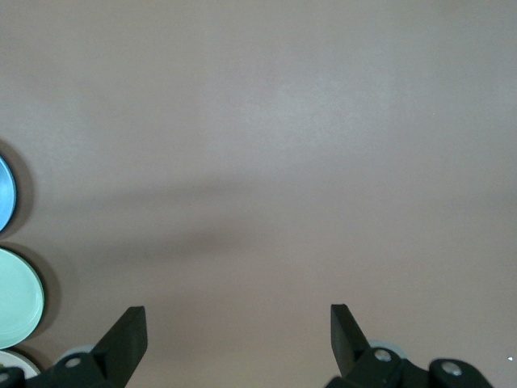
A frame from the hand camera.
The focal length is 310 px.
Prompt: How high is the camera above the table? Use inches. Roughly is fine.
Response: The camera is 22 inches above the table.

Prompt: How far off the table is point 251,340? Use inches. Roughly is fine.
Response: Point 251,340 is 0 inches above the table.

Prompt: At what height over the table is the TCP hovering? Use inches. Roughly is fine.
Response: To bring its tips level with the table, the hand must descend 16 inches.

